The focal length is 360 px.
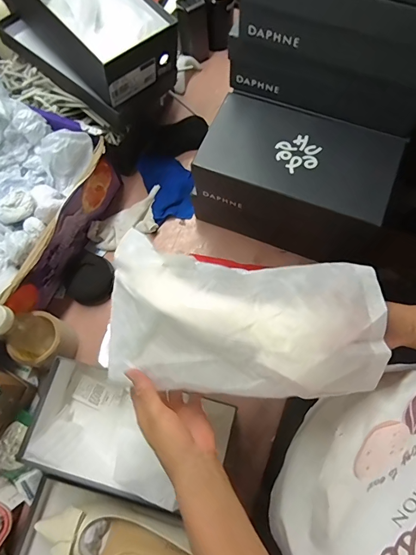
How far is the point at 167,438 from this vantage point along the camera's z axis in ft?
1.22

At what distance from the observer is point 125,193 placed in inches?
30.86

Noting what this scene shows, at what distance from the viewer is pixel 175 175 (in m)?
0.75

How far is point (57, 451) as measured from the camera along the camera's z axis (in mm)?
556

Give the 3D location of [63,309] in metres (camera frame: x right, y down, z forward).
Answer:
(-0.278, 0.061, 0.700)

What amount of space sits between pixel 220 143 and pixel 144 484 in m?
0.51

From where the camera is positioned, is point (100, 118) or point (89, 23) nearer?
point (89, 23)

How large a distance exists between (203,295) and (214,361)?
67 millimetres

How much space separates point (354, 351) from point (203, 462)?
0.611ft

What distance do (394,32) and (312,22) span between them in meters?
0.10

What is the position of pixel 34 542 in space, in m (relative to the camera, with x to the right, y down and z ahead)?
(-0.265, 0.404, 0.555)

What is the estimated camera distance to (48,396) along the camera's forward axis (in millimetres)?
606

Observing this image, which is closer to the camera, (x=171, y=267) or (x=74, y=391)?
(x=171, y=267)

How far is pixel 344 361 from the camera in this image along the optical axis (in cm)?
33.2

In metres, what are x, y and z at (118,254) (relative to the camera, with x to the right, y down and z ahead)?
(-0.109, -0.028, 0.442)

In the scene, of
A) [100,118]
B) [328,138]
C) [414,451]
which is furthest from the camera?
[100,118]

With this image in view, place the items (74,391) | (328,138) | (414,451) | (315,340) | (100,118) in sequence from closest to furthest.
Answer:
1. (414,451)
2. (315,340)
3. (328,138)
4. (74,391)
5. (100,118)

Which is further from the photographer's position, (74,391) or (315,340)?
(74,391)

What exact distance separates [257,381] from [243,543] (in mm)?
152

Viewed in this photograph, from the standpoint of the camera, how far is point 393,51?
44.4 centimetres

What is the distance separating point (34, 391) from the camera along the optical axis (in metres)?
0.63

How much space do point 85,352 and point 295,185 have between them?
1.482ft

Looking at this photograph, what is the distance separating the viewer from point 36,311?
0.60 meters
